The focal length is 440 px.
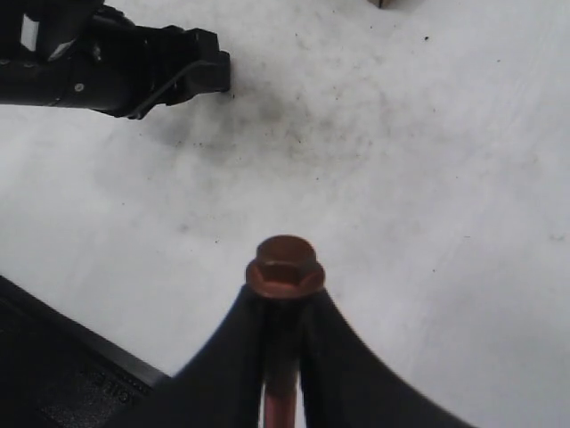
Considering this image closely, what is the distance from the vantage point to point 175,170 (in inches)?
16.46

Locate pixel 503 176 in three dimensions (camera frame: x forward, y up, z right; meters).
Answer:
(0.367, 0.015, 0.180)

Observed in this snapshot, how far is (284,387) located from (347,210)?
275mm

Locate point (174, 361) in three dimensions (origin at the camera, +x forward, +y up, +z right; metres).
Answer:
(0.393, -0.148, -0.100)

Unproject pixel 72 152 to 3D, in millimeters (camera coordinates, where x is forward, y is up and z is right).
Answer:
(440, 42, -213)

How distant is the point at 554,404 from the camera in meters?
0.338

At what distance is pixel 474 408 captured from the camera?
34.7 centimetres

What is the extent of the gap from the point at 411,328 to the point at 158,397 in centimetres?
33.0

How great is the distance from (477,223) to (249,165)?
0.203 meters

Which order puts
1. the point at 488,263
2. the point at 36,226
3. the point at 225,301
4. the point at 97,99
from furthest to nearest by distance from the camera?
the point at 36,226
the point at 225,301
the point at 488,263
the point at 97,99

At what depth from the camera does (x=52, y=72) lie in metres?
0.250

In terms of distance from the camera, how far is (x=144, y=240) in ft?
1.358

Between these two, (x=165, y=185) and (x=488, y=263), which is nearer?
(x=488, y=263)

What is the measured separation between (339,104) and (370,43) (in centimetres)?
6.3

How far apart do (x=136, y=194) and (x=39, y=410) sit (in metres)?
0.212

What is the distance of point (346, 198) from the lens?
1.271 feet

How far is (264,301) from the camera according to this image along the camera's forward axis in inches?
4.06

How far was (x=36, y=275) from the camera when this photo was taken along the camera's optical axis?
0.428 m

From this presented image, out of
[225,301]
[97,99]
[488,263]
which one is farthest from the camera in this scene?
[225,301]

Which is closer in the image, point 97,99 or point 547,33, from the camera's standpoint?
point 97,99

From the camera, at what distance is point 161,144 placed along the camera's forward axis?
0.424m

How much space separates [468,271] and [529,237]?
0.056 metres

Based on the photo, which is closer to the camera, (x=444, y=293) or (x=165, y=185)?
(x=444, y=293)
